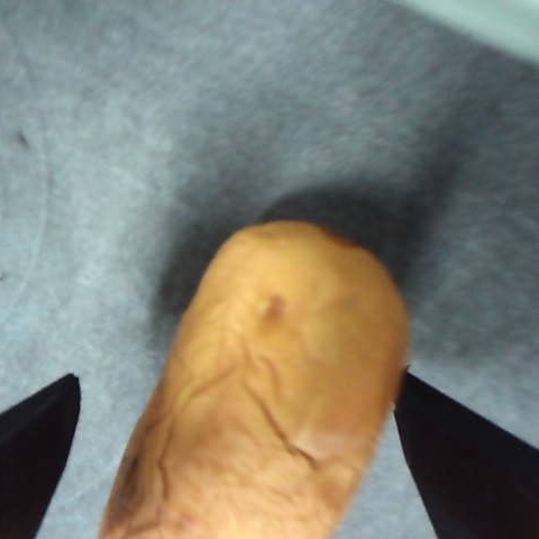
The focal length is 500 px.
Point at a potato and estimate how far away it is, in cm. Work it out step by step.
Location: (253, 442)
Opposite edges: (166, 363), (372, 453)
Size in pixels = √((372 - 166)² + (453 - 363)²) = 225 px
Actual size ≈ 4.5 cm
Distance = focal length · actual size / size in pixels = 500 · 4.5 / 225 = 10.0 cm
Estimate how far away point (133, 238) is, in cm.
14.1
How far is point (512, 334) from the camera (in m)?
0.130
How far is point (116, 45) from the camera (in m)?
0.130
